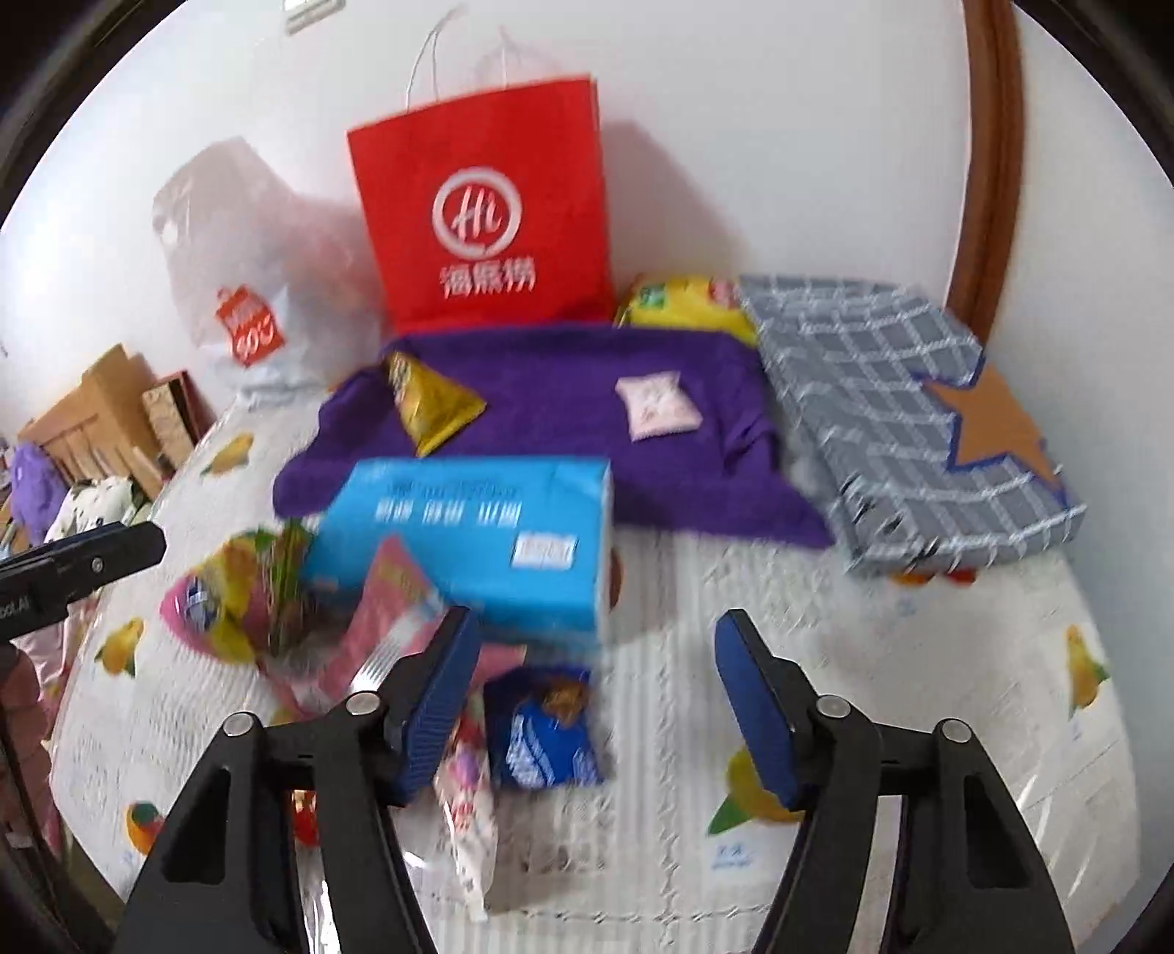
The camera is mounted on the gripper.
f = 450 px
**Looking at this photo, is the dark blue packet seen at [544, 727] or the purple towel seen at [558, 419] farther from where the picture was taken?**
The purple towel

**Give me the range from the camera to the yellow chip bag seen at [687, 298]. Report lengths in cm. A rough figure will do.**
Around 41 centimeters

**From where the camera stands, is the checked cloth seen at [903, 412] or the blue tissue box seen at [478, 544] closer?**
The blue tissue box

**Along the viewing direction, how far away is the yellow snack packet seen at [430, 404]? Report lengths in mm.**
Around 328 millimeters

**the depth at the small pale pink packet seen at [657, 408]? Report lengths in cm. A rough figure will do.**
Around 33 centimeters

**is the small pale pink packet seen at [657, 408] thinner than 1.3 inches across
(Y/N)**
N

